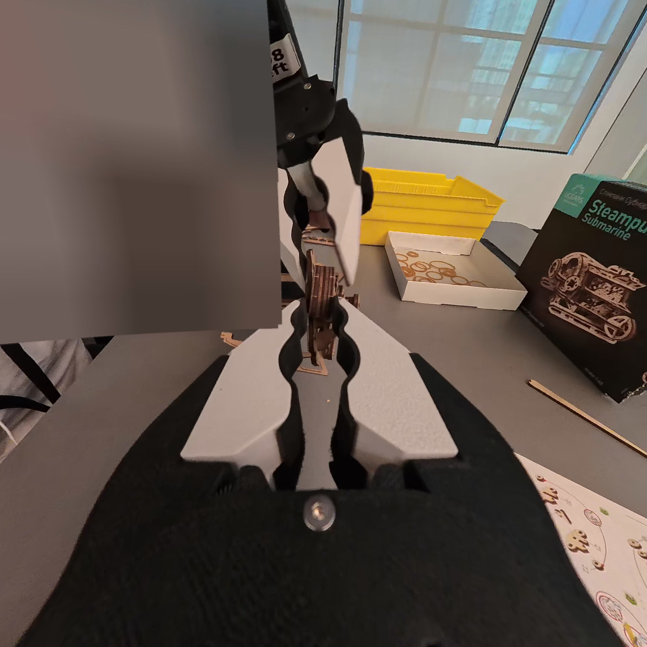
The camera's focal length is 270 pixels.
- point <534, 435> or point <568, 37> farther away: point <568, 37>
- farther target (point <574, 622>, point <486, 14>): point <486, 14>
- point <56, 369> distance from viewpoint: 28.9 centimetres
